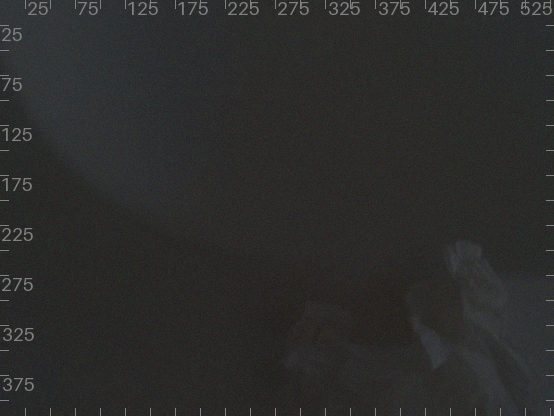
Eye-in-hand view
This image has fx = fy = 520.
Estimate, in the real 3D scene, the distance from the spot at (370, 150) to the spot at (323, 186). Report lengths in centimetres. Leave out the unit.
2.9
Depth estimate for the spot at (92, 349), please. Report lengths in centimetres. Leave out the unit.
19.2
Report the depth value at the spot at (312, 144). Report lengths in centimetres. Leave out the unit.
23.2
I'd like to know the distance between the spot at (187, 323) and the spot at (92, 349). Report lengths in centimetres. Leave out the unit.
3.5
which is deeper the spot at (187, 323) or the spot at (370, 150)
spot at (370, 150)
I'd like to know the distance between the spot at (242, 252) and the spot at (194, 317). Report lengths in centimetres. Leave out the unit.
3.2
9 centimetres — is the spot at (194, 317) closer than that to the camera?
Nope.
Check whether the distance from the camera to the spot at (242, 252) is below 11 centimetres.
Nope.
